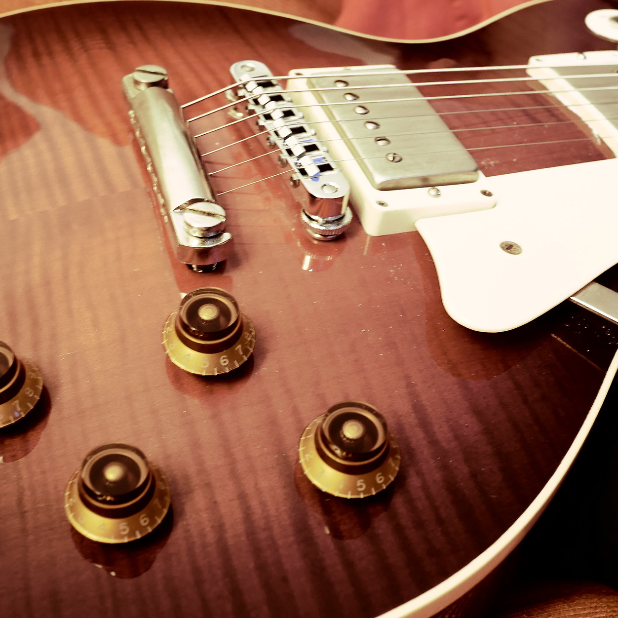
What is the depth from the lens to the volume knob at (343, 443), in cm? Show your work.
Opposite edges: (298, 453), (400, 454)
Physical size across the line of sight ≈ 2.5 cm
Size in the image = √((400 − 298)² + (454 − 453)²) = 102 px
Focal length ≈ 820 px
Depth = focal length × physical size / size in the image = 820 × 2.5 / 102 = 20.1 cm
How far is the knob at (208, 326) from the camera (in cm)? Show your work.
Opposite edges: (162, 335), (255, 335)
Physical size across the line of sight ≈ 2.6 cm
Size in the image = 255 − 162 = 93 px
Depth = focal length × physical size / size in the image = 820 × 2.6 / 93 = 22.9 cm
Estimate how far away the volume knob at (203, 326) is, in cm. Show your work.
Opposite edges: (162, 331), (255, 331)
Physical size across the line of sight ≈ 2.5 cm
Size in the image = 255 − 162 = 93 px
Depth = focal length × physical size / size in the image = 820 × 2.5 / 93 = 22.0 cm
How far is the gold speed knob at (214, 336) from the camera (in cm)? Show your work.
Opposite edges: (162, 334), (255, 334)
Physical size across the line of sight ≈ 2.6 cm
Size in the image = 255 − 162 = 93 px
Depth = focal length × physical size / size in the image = 820 × 2.6 / 93 = 22.9 cm
